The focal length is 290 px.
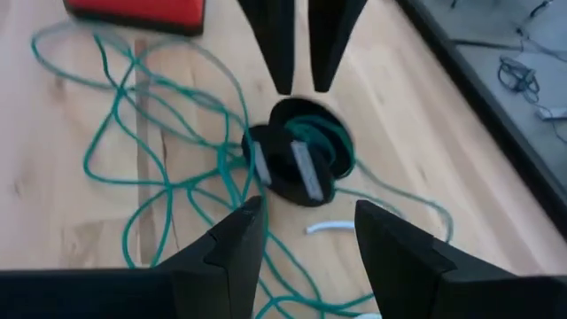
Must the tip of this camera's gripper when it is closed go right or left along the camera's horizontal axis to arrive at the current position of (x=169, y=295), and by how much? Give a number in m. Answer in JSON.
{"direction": "left", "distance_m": 0.025}

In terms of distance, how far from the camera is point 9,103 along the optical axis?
191mm

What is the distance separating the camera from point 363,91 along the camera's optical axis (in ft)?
0.98

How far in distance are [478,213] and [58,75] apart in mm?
363

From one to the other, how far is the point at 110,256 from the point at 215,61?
0.597 feet

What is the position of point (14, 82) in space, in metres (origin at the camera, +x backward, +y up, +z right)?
(-0.200, 0.055, -0.191)

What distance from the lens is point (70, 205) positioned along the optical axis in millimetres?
169

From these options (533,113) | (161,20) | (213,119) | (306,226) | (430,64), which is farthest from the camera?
(533,113)

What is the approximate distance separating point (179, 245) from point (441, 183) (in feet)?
0.75

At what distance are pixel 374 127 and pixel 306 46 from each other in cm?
11.8

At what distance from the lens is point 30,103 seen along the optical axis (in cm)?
19.5

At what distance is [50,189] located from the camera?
17.0cm

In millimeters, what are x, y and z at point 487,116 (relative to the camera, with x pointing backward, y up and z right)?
(-325, 51, 232)

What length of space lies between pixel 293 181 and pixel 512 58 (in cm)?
289.2

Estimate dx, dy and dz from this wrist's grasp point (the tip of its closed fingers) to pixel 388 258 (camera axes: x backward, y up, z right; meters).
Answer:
(0.030, -0.008, 0.018)

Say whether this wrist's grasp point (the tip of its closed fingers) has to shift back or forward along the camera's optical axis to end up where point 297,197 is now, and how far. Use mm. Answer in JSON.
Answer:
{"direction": "forward", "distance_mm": 57}

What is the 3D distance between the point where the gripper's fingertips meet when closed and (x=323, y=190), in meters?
0.06

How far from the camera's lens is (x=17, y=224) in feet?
0.51

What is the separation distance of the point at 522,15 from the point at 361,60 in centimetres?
359.8

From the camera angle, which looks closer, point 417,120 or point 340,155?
point 340,155

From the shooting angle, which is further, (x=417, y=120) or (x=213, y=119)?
(x=417, y=120)

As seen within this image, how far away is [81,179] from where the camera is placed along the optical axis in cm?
17.8

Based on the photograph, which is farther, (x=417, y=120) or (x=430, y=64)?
(x=430, y=64)

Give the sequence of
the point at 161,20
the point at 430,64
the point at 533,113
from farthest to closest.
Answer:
the point at 533,113 > the point at 430,64 > the point at 161,20

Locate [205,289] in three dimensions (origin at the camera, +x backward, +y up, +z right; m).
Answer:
(-0.046, -0.021, -0.013)

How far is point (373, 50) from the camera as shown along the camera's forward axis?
346 mm

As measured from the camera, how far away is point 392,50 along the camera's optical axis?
359 mm
